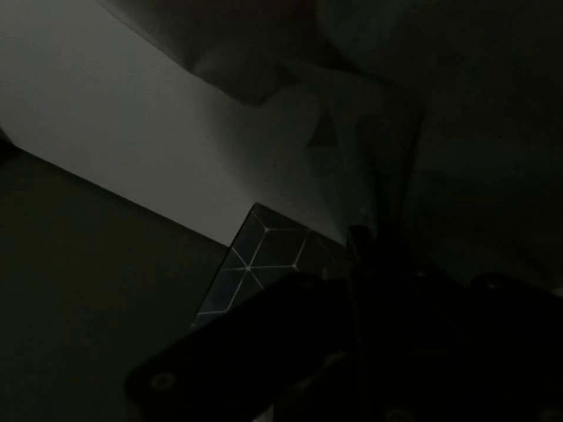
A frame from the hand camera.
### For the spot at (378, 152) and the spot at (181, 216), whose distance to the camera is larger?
spot at (181, 216)

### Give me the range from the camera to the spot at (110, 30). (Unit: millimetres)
301

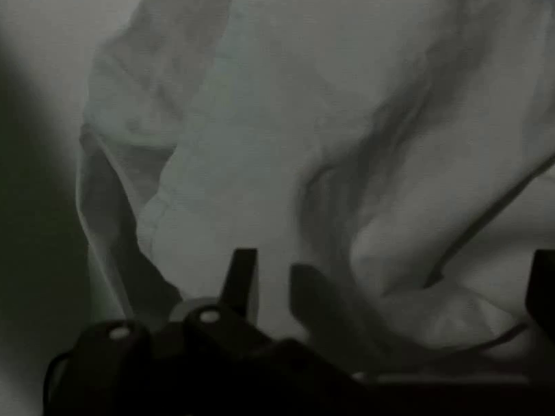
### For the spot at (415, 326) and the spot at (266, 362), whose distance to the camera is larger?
spot at (415, 326)

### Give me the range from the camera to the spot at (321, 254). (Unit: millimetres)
193

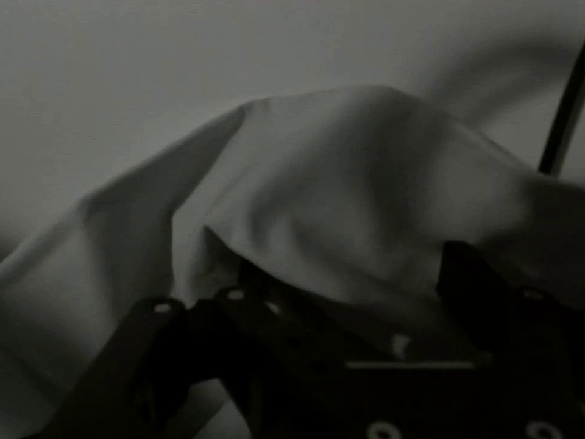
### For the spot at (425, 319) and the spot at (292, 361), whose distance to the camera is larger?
spot at (425, 319)

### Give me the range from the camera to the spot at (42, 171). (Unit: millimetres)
173

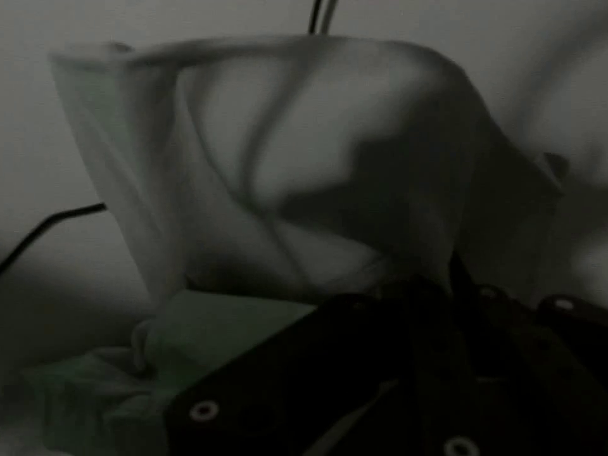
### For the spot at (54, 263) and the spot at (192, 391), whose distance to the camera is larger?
spot at (54, 263)

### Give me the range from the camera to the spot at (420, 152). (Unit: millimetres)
146

